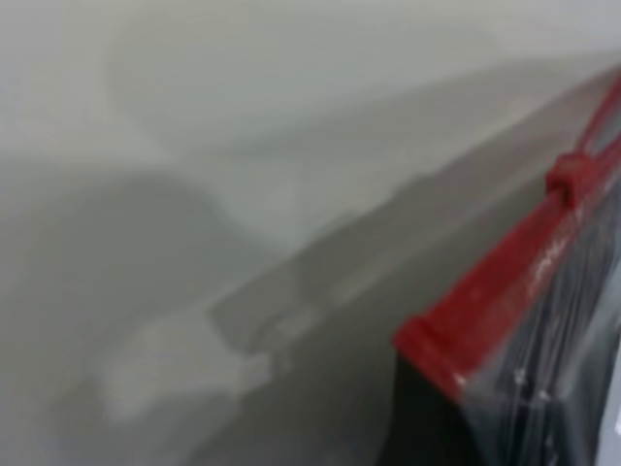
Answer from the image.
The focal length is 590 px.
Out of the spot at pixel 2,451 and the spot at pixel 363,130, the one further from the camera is the spot at pixel 363,130.
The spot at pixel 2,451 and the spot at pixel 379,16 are 5.0 inches apart.
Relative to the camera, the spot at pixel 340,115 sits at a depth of 5.7 inches.
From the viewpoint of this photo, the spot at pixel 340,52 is 5.8 inches away.
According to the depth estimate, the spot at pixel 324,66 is 5.7 inches from the camera.
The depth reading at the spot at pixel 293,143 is 5.4 inches.
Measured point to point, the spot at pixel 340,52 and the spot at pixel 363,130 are 0.8 inches apart.
